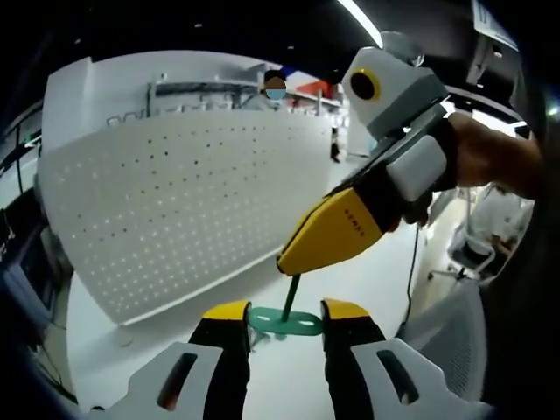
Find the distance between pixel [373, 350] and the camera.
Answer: The depth is 49 mm.
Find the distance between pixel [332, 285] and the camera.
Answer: The depth is 404 mm.
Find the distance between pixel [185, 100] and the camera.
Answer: The depth is 2038 mm.
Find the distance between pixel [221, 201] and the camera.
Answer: The depth is 355 mm.
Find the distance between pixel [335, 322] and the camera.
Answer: The depth is 74 mm.
